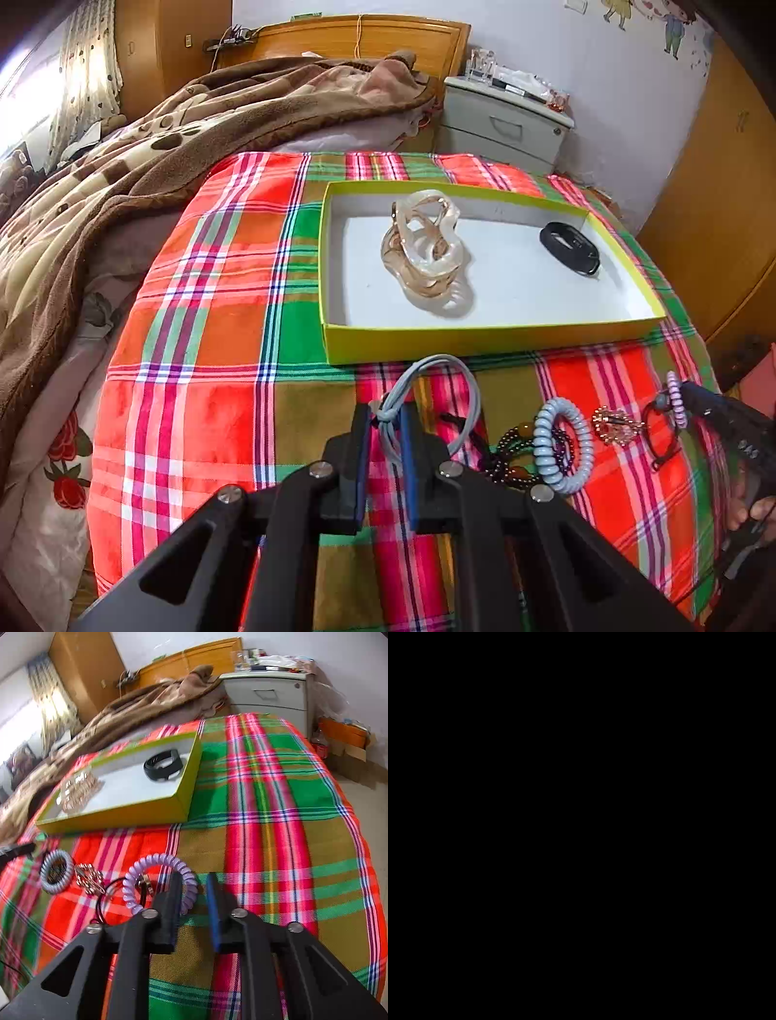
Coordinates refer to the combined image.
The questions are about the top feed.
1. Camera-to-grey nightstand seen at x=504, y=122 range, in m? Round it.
0.67
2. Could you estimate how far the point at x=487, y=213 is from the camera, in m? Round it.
0.26
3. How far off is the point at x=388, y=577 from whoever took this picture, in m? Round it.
0.10
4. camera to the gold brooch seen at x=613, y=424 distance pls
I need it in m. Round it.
0.15
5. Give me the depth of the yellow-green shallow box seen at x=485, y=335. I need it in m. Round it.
0.15
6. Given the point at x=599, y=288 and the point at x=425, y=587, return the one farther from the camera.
point at x=599, y=288
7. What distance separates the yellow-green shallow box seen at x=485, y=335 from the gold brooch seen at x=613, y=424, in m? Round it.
0.12
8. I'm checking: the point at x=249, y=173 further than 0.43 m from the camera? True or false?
False.
